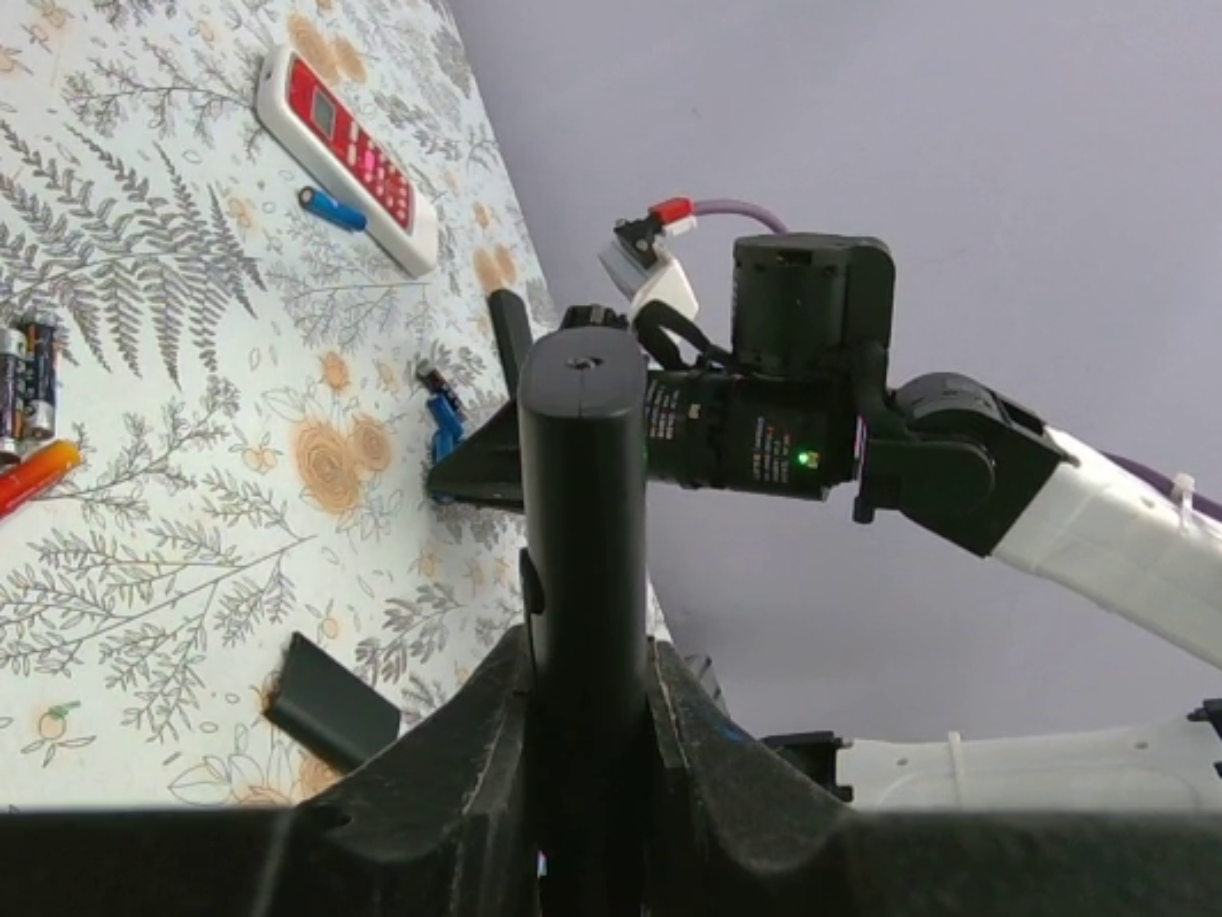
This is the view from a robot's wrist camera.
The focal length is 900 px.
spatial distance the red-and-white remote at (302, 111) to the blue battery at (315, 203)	4.4 cm
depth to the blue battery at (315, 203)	45.4 cm
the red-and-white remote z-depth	44.5 cm
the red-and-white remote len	13.1 cm
